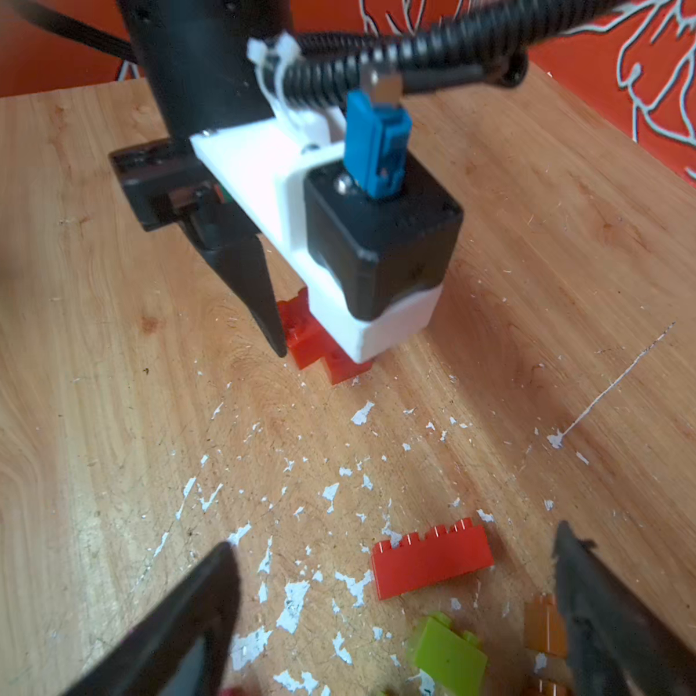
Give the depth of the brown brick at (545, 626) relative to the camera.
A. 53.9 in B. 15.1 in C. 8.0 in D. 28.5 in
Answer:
C
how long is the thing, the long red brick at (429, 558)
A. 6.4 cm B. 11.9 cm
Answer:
A
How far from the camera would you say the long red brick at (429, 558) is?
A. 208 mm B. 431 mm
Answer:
A
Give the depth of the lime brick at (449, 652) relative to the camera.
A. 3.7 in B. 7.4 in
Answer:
B
